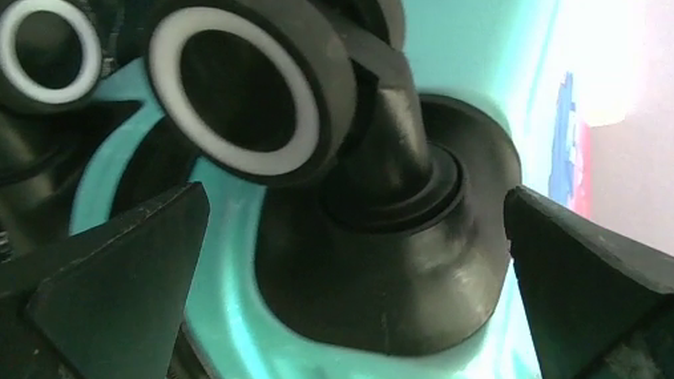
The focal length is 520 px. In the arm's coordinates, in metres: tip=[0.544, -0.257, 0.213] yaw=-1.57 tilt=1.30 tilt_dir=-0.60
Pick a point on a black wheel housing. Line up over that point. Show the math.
Black wheel housing: at (396, 241)
Where the gripper would land: (351, 191)
Error right in the image ≈ -0.003 m
Error up in the image ≈ -0.012 m
Image right, in the arm's axes = (cos(yaw), sin(yaw)) = (cos(-1.57), sin(-1.57)) = (0.001, -1.000)
Image up, in the arm's axes = (-sin(yaw), cos(yaw)) = (1.000, 0.001)
Move = error right · image right + error up · image up = -0.003 · (0.001, -1.000) + (-0.012) · (1.000, 0.001) = (-0.012, 0.003) m
New position = tip + move = (0.544, -0.257) + (-0.012, 0.003) = (0.532, -0.254) m
Length of the move = √((-0.012)² + 0.003²) = 0.012 m
Lined up to begin with (within 0.02 m)? 0.012 < 0.02, so yes
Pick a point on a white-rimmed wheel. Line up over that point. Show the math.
White-rimmed wheel: at (257, 87)
Where the gripper would land: (351, 191)
Error right in the image ≈ -0.040 m
Error up in the image ≈ 0.026 m
Image right, in the arm's axes = (cos(yaw), sin(yaw)) = (cos(-1.57), sin(-1.57)) = (0.001, -1.000)
Image up, in the arm's axes = (-sin(yaw), cos(yaw)) = (1.000, 0.001)
Move = error right · image right + error up · image up = -0.040 · (0.001, -1.000) + 0.026 · (1.000, 0.001) = (0.026, 0.040) m
New position = tip + move = (0.544, -0.257) + (0.026, 0.040) = (0.570, -0.217) m
Length of the move = √(0.026² + 0.040²) = 0.048 m
Lined up to begin with (within 0.02 m)? 0.048 ≥ 0.02, so no
